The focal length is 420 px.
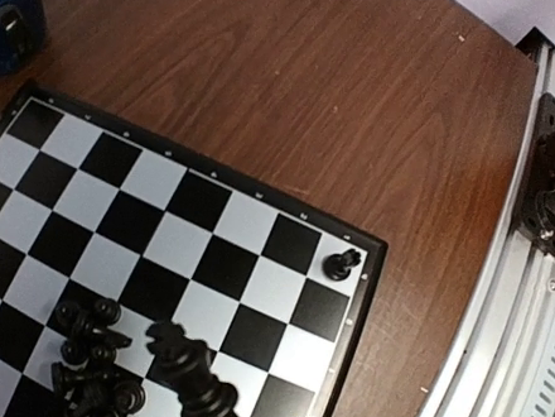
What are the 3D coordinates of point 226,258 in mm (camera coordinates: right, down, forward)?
(-30, 30, 251)

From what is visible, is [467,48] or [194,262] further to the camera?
[467,48]

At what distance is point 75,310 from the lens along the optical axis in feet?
0.70

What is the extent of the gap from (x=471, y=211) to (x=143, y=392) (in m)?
0.28

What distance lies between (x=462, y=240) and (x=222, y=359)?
209 millimetres

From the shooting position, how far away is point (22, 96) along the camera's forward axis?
257mm

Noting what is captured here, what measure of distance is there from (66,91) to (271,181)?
6.65 inches

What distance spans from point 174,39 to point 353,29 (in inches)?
6.62

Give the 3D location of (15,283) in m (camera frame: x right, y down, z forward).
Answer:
(-0.153, 0.043, 0.214)

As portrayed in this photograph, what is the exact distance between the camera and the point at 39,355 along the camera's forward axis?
20.3cm

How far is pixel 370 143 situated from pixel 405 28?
0.16 m

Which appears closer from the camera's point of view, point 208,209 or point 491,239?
point 208,209

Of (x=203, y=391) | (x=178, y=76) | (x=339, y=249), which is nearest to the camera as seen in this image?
(x=203, y=391)

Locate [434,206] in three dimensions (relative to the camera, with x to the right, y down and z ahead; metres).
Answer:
(0.125, -0.002, 0.323)

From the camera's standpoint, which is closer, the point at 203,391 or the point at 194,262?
the point at 203,391

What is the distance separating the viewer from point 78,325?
20.1 cm

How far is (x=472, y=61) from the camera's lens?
409 mm

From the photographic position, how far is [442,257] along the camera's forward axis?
0.31m

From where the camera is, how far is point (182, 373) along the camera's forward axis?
0.08 m

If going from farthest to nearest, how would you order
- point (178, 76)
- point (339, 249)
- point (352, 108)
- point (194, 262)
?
point (352, 108)
point (178, 76)
point (339, 249)
point (194, 262)

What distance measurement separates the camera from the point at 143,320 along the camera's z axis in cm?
22.6

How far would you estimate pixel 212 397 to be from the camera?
0.08 m

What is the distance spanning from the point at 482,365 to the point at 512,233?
12.1 cm
